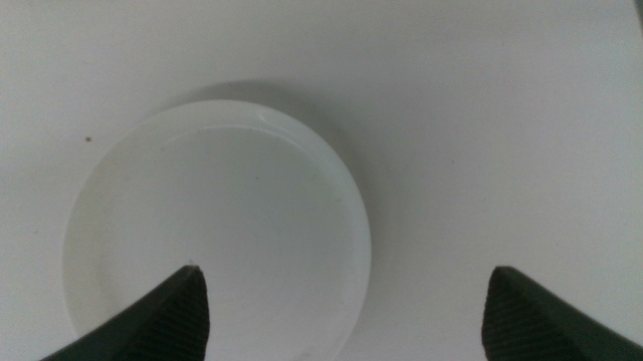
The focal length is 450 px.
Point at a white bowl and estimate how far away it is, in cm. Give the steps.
Position in the image: (216, 226)
Endpoints: (76, 202), (370, 259)
Apparent size = sqrt((370 - 76)^2 + (259 - 202)^2) = 299 px
Actual size ≈ 18.8 cm
Depth = focal length * actual size / apparent size = 450 * 18.8 / 299 = 28.3 cm
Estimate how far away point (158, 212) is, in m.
0.292
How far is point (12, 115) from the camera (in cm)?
30.9
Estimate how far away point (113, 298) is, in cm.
28.9
